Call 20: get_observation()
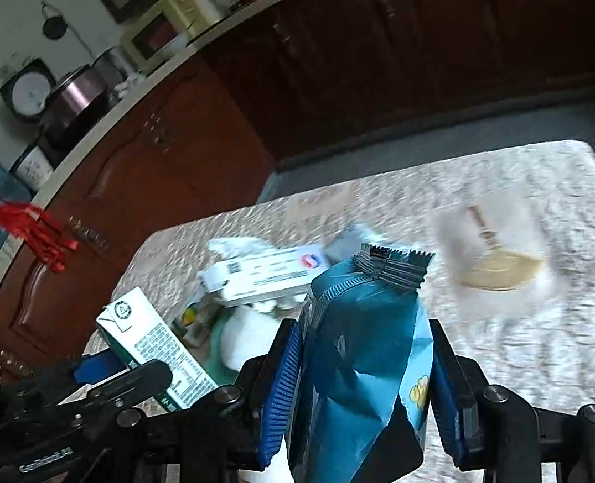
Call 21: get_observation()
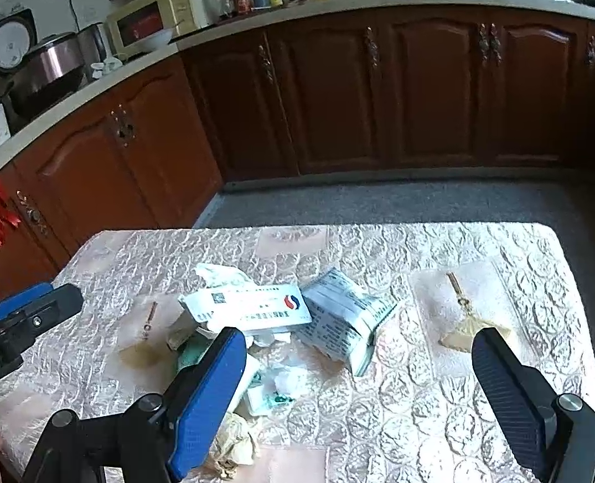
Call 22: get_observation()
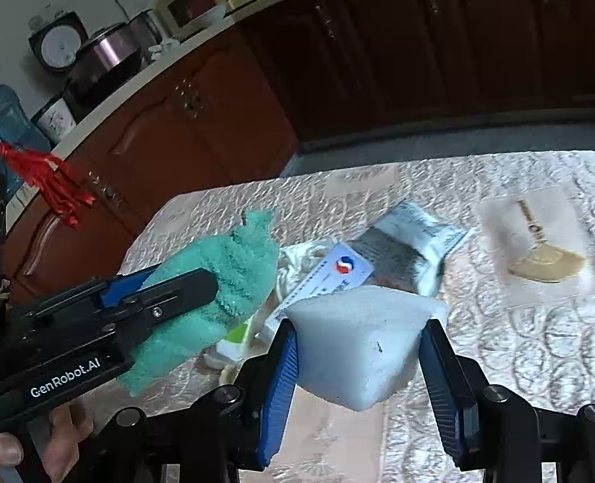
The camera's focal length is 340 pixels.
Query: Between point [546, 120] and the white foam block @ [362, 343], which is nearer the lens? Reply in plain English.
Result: It looks like the white foam block @ [362, 343] is nearer.
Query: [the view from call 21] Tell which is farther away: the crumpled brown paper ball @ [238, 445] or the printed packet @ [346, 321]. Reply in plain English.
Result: The printed packet sits farther back.
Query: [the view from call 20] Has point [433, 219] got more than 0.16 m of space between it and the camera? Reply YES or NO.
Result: YES
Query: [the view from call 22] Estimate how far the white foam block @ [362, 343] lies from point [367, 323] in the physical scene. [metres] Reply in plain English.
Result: Estimated: 0.008 m.
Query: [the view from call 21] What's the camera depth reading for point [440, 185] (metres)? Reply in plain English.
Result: 1.349 m from the camera.
